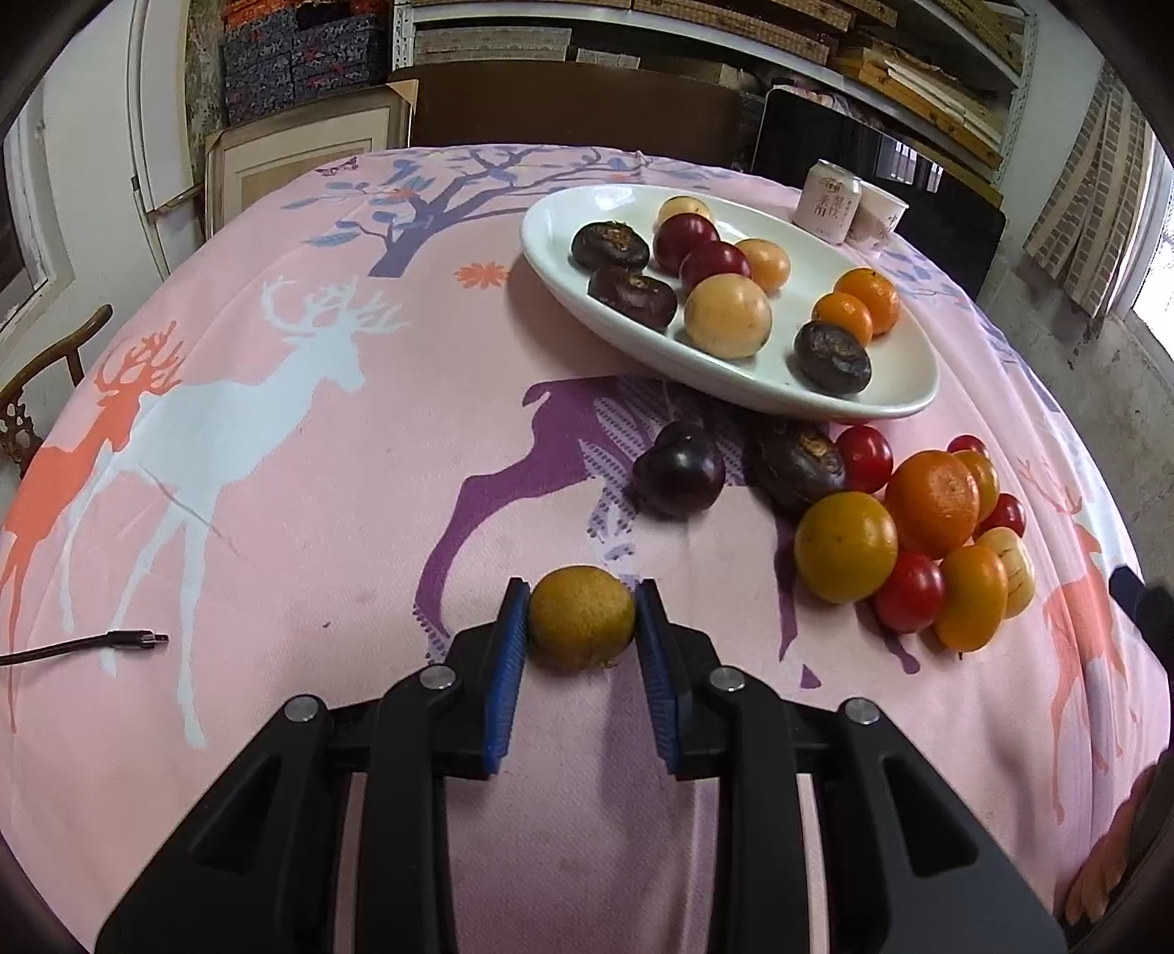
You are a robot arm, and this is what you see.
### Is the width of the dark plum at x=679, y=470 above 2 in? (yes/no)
No

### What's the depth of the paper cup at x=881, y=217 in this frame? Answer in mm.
Around 361 mm

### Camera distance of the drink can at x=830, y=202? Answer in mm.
Around 360 mm

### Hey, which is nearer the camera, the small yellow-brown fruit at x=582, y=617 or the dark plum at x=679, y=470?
The small yellow-brown fruit

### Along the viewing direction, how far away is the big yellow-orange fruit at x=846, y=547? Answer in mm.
Around 119 mm

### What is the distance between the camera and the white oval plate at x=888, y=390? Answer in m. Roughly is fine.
Around 0.20 m

